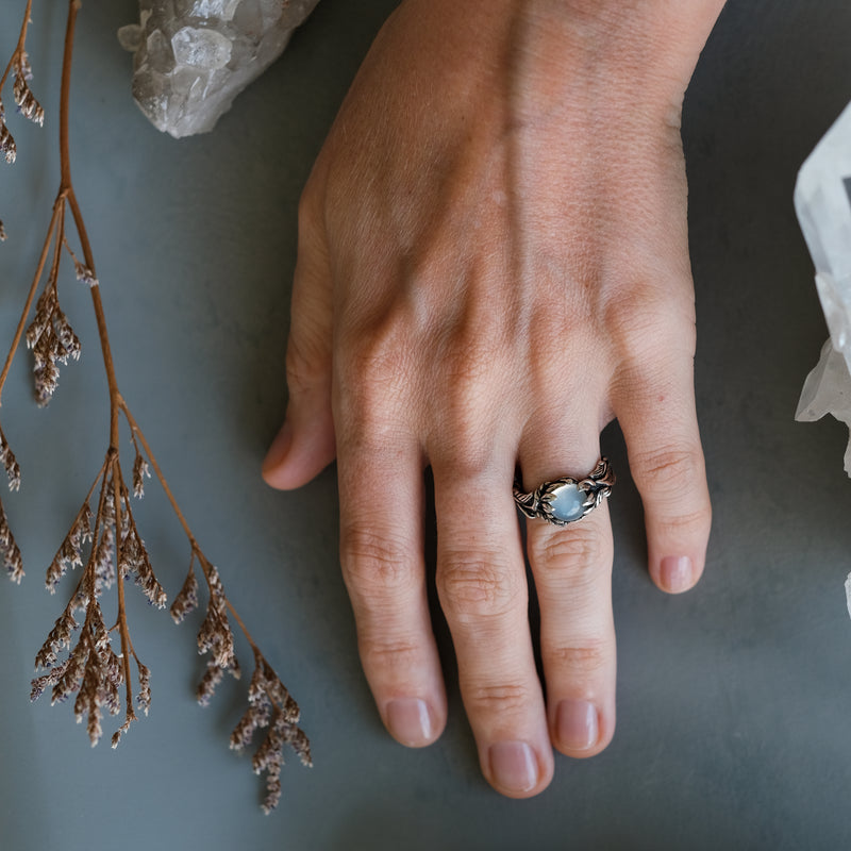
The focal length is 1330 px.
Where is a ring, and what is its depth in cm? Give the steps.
Location: (567, 496)
Edges: (521, 511), (614, 481)
Size in pixels = sqrt((614 - 521)^2 + (511 - 481)^2) = 98 px
Real size ≈ 2.2 cm
Distance from the camera = focal length * real size / size in pixels = 1330 * 2.2 / 98 = 29.9 cm
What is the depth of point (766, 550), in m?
0.32
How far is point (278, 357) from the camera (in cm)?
33.5
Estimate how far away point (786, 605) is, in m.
0.32
